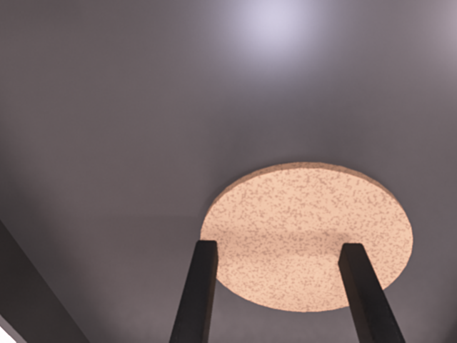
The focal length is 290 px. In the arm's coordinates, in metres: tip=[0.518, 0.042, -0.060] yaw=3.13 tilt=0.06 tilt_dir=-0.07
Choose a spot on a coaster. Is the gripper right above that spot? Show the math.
Coaster: at (303, 234)
Spot straight below the gripper: (278, 238)
Offset right in the picture ≈ 0.010 m
Offset up in the picture ≈ 0.004 m
Picture right, in the arm's axes = (cos(yaw), sin(yaw)) = (cos(3.13), sin(3.13)) = (-1.000, 0.012)
Picture up, in the arm's axes = (-sin(yaw), cos(yaw)) = (-0.012, -1.000)
Move = offset right * picture right + offset up * picture up = 0.010 * (-1.000, 0.012) + 0.004 * (-0.012, -1.000) = (-0.010, -0.004) m
New position = tip + move = (0.518, 0.042) + (-0.010, -0.004) = (0.508, 0.038) m
Distance to move = sqrt((-0.010)^2 + (-0.004)^2) = 0.011 m
Lined up (within 0.02 m)? 0.011 < 0.02, so yes
